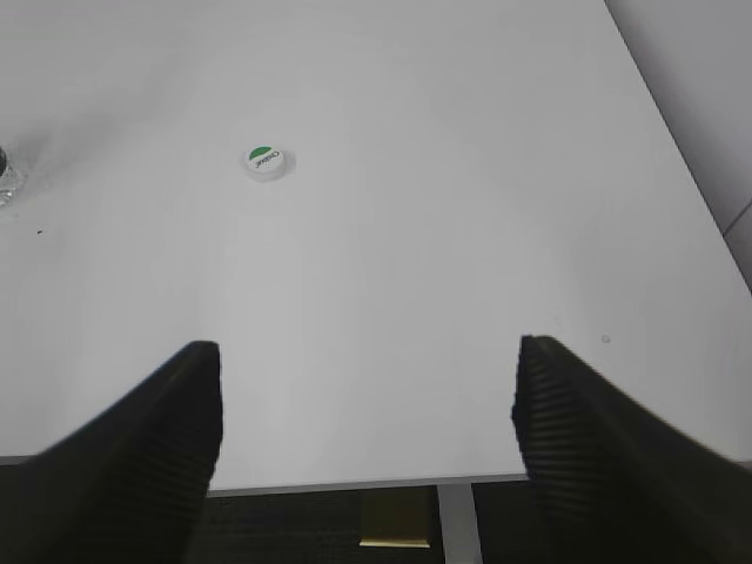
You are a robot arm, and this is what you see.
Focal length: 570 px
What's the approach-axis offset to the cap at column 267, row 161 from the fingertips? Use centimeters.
34.7 cm

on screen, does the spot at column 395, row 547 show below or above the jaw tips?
below

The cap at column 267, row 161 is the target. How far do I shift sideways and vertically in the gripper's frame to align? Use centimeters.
left 7.7 cm, down 4.3 cm

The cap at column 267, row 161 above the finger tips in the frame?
yes

